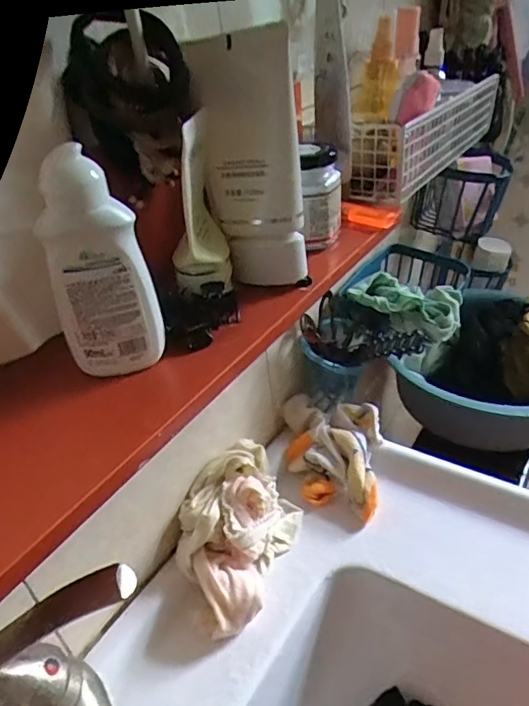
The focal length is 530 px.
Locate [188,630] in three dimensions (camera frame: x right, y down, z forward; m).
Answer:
(-0.066, 0.238, 0.456)

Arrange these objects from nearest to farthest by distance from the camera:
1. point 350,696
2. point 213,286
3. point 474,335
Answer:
point 213,286, point 350,696, point 474,335

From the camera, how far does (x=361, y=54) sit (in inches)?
21.06

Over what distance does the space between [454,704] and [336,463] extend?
0.230 meters

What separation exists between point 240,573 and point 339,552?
0.103 m

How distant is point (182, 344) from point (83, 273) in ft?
0.237

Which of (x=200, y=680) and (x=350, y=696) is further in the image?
(x=350, y=696)

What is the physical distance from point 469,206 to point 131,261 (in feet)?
2.221

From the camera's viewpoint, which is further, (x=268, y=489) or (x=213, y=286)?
(x=268, y=489)

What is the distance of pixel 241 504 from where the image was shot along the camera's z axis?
477 millimetres

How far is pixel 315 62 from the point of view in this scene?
0.434 meters

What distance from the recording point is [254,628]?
462mm

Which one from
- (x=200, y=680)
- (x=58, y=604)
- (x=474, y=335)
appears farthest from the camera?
(x=474, y=335)

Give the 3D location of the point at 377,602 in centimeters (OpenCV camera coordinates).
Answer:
(10.3, 22.9, 48.8)

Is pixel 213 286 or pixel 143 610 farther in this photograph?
pixel 143 610

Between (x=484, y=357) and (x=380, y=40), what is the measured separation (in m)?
0.446

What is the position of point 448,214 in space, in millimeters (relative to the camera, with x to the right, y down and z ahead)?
(287, -215, 829)

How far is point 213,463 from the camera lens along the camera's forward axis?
0.508m

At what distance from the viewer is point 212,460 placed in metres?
0.511

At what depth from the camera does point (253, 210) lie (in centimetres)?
33.5

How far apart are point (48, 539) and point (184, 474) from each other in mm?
282

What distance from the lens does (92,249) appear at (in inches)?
9.93

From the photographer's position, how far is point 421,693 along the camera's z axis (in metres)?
0.467
